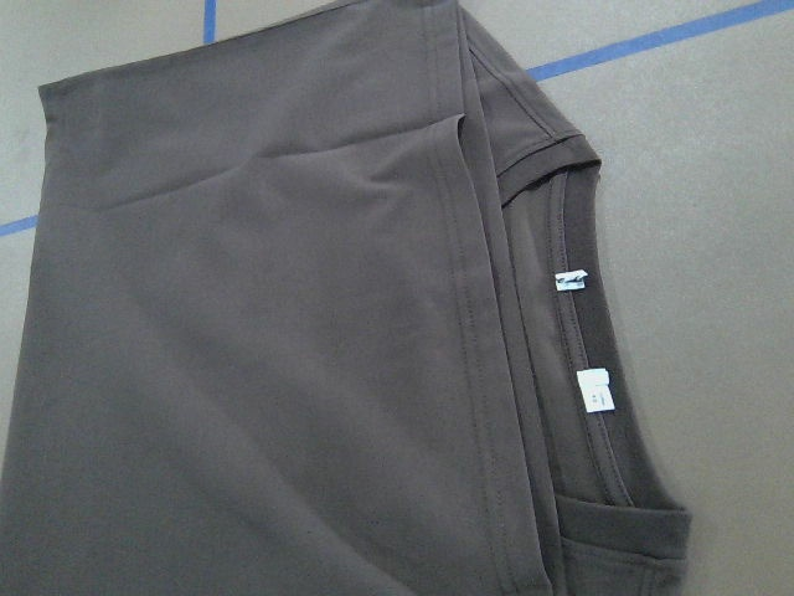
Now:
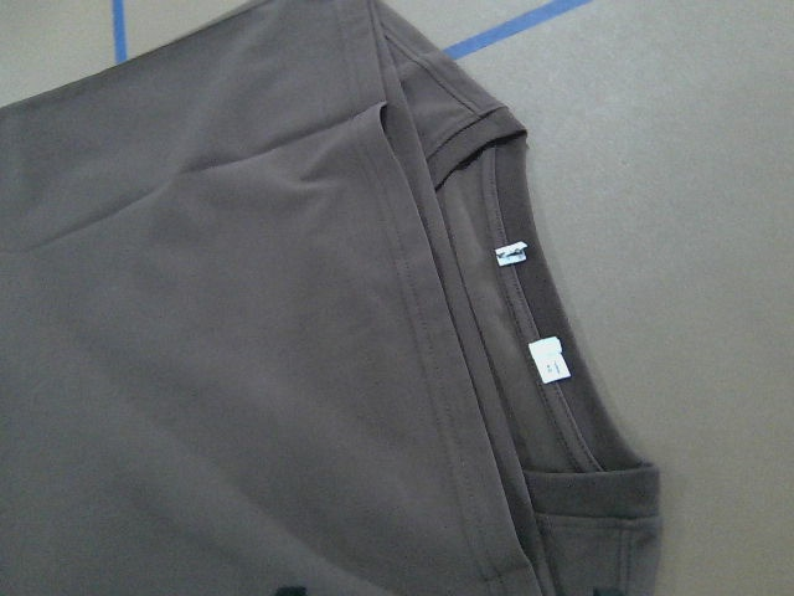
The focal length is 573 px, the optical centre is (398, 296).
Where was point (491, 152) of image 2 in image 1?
[563, 177]
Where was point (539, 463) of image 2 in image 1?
[571, 489]
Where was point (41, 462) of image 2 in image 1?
[89, 413]
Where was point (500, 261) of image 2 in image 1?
[558, 286]
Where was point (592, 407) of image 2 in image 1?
[632, 442]
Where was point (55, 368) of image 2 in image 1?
[113, 326]
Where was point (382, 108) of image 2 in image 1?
[460, 120]
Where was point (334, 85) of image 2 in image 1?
[415, 91]
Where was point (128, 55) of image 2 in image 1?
[216, 36]
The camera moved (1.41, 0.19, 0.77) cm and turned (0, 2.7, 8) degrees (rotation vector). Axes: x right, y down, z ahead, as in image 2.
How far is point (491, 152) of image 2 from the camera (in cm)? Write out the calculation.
In image 1: (563, 177)
Lens distortion: small
Without the rotation = (563, 177) rotated by (0, -2.7, -8) degrees = (516, 159)
Parallax in x = 516 - 491 = 25 px
Pixels from centre = 516 - 398 = 118 px
Depth = (focal length * move right - pixels from centre * move ahead) / parallax = (573 * 1.41 - 118 * 0.77) / 25 = (807.93 - 90.86) / 25 = 717.07 / 25 = 28.7 cm
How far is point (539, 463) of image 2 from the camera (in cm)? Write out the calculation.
In image 1: (571, 489)
Lens distortion: small
Without the rotation = (571, 489) rotated by (0, -2.7, -8) degrees = (567, 463)
Parallax in x = 567 - 539 = 28 px
Pixels from centre = 567 - 398 = 169 px
Depth = (focal length * move right - pixels from centre * move ahead) / parallax = (573 * 1.41 - 169 * 0.77) / 28 = (807.93 - 130.13) / 28 = 677.8 / 28 = 24.2 cm
